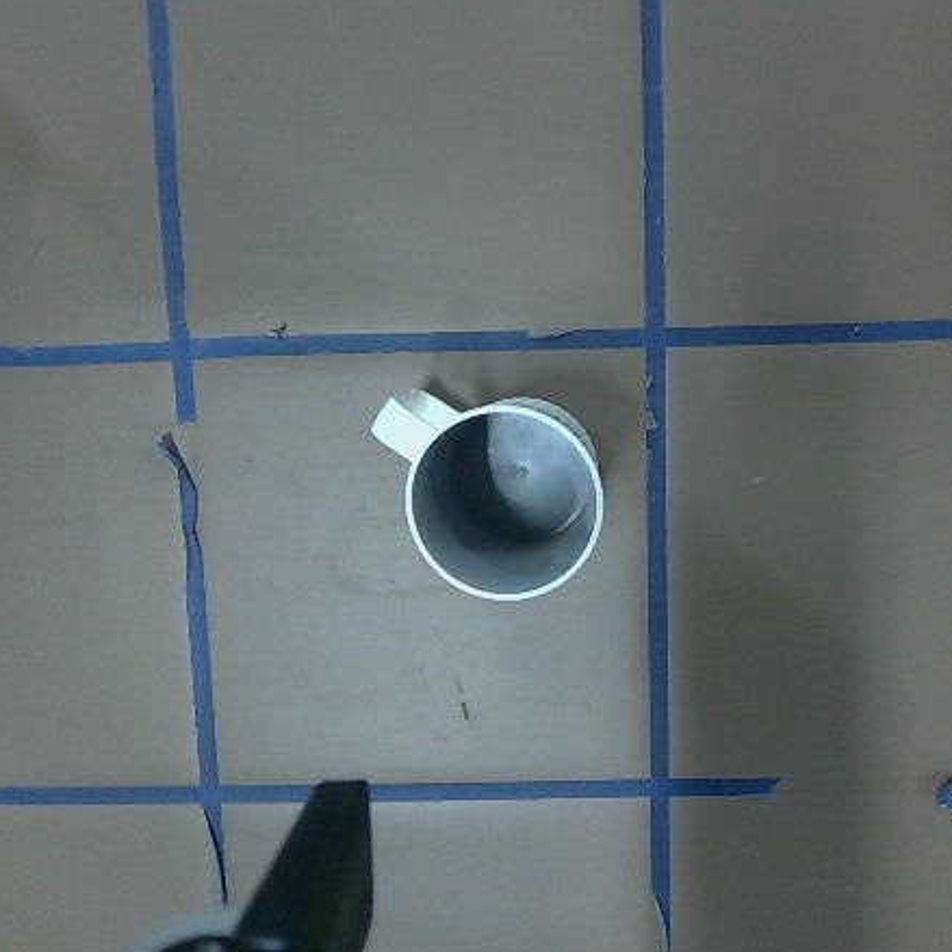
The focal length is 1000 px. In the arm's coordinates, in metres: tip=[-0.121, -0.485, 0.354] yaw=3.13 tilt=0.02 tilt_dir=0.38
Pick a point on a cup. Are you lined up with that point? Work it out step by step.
Cup: at (506, 495)
Where the gripper would land: (627, 479)
Offset right in the image ≈ -0.062 m
Offset up in the image ≈ -0.008 m
Image right, in the arm's axes = (cos(yaw), sin(yaw)) = (cos(3.13), sin(3.13)) = (-1.000, 0.012)
Image up, in the arm's axes = (-sin(yaw), cos(yaw)) = (-0.012, -1.000)
Move = offset right * image right + offset up * image up = -0.062 * (-1.000, 0.012) + (-0.008) * (-0.012, -1.000) = (0.062, 0.007) m
Goal = tip + move = (-0.121, -0.485) + (0.062, 0.007) = (-0.059, -0.478) m
Distance to move = sqrt(0.062^2 + 0.007^2) = 0.062 m
Lined up (within 0.02 m)? 0.062 >= 0.02, so no
